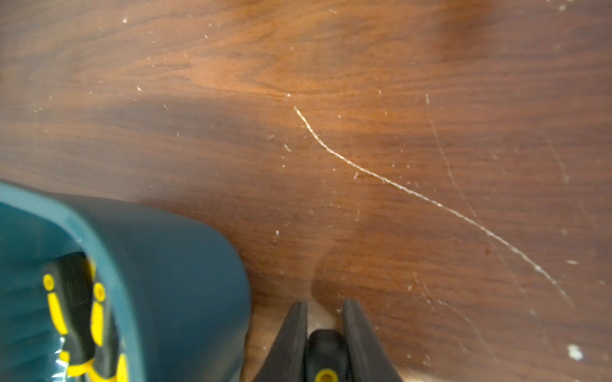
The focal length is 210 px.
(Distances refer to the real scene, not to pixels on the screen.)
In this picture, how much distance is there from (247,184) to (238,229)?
0.082 ft

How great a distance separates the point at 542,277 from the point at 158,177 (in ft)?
0.690

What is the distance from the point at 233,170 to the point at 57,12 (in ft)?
0.767

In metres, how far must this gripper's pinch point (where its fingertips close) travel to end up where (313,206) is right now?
0.048

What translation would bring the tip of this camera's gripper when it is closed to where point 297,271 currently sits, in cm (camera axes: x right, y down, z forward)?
(-0.8, -1.1, 1.9)

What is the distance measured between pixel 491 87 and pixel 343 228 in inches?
3.57

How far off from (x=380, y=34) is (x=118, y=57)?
0.194 metres

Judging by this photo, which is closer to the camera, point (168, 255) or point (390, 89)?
point (168, 255)

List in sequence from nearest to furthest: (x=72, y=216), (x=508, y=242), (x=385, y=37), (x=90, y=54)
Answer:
(x=72, y=216)
(x=508, y=242)
(x=385, y=37)
(x=90, y=54)

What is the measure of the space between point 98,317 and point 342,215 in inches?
4.66

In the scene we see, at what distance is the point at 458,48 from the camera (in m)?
0.102

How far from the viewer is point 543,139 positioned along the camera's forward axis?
91 mm

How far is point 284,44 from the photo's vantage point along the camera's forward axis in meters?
0.127

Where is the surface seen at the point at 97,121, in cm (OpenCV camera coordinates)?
(-16.6, -5.1, 16.6)

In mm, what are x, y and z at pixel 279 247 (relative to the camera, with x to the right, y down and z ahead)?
(-17, 29, 118)

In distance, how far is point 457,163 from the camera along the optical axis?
0.323ft

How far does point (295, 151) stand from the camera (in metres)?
0.120

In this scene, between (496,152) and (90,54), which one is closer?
(496,152)

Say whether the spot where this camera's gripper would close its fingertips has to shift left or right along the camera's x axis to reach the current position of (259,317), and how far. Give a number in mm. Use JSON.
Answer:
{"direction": "left", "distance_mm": 29}

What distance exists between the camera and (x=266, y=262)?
120 mm

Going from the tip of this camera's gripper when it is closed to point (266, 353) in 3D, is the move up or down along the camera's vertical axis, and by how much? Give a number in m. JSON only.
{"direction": "down", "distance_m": 0.031}

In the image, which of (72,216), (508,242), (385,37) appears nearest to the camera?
(72,216)

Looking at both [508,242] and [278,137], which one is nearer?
[508,242]

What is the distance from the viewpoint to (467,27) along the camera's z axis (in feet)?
0.334

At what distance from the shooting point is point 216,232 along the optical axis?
121 mm

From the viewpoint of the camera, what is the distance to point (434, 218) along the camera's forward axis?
99 millimetres

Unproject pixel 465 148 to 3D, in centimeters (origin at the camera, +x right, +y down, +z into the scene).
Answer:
(7.0, -1.9, 9.8)
